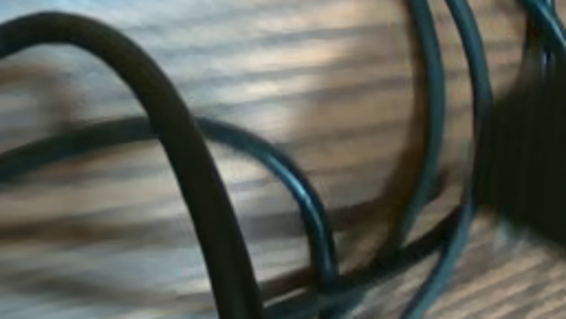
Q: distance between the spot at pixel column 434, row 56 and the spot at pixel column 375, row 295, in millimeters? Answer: Approximately 57 millimeters.
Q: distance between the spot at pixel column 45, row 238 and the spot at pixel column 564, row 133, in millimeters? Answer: Approximately 102 millimeters.
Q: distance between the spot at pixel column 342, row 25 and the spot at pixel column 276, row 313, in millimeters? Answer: Approximately 65 millimeters.
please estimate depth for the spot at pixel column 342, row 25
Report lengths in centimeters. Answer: Approximately 16.0 centimeters.
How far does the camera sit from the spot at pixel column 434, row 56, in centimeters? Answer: Approximately 16.4 centimeters.
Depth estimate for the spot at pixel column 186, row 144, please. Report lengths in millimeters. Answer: Approximately 98 millimeters.
